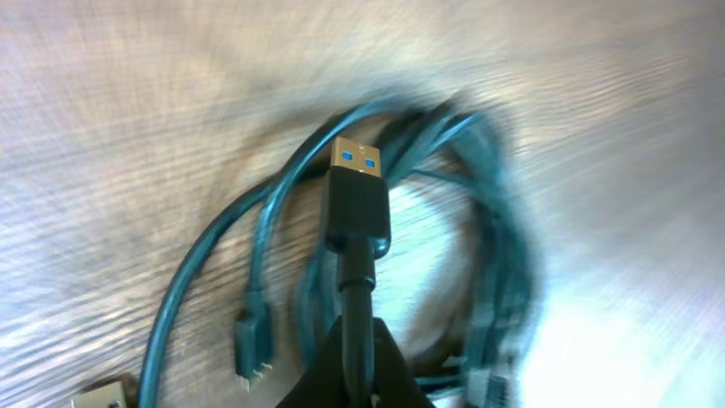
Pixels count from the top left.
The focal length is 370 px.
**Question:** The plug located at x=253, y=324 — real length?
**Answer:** 3.0 cm

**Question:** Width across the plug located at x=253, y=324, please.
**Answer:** 1.3 cm

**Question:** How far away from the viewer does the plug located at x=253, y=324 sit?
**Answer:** 12.2 cm

